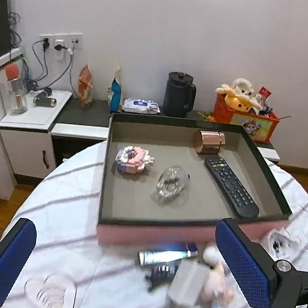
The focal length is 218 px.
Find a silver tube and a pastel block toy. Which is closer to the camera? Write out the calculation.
Silver tube: pixel (164, 255), depth: about 25.2 cm
Pastel block toy: pixel (133, 160), depth: about 35.3 cm
Depths: 25.2 < 35.3
Closer: silver tube
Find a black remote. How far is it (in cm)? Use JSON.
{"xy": [232, 187], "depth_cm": 33.6}
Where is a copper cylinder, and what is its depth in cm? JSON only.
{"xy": [210, 141], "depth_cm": 39.3}
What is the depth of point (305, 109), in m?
1.08
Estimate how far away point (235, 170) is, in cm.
39.0
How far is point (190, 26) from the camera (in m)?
0.93
